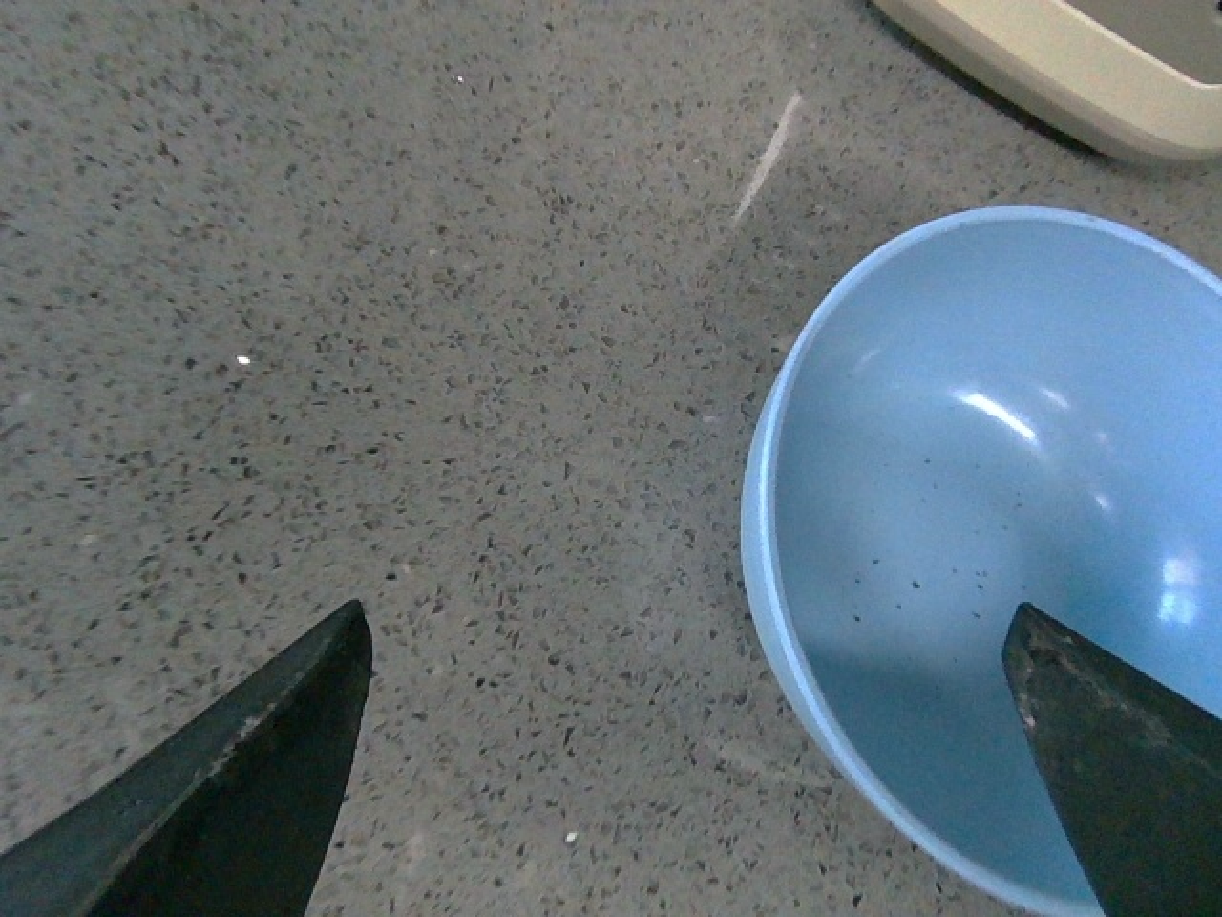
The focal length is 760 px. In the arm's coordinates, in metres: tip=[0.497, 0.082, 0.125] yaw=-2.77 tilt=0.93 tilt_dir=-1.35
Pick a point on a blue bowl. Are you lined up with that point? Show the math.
Blue bowl: at (990, 430)
Where the gripper would land if lowered vertically: (578, 690)
Error right in the image ≈ 0.103 m
Error up in the image ≈ 0.067 m
Image right, in the arm's axes = (cos(yaw), sin(yaw)) = (cos(-2.77), sin(-2.77)) = (-0.932, -0.363)
Image up, in the arm's axes = (-sin(yaw), cos(yaw)) = (0.363, -0.932)
Move = error right × image right + error up × image up = 0.103 × (-0.932, -0.363) + 0.067 × (0.363, -0.932) = (-0.072, -0.100) m
Target = tip + move = (0.497, 0.082) + (-0.072, -0.100) = (0.425, -0.018) m
Length of the move = √((-0.072)² + (-0.100)²) = 0.123 m
Lined up (within 0.02 m)? 0.123 ≥ 0.02, so no
